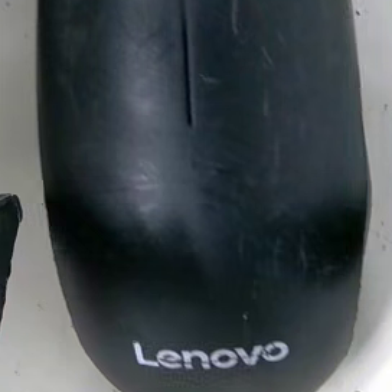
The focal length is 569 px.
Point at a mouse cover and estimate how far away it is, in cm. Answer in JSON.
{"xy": [202, 151], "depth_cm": 9.3}
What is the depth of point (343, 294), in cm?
9.9
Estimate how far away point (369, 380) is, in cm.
11.6
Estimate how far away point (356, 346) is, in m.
0.12
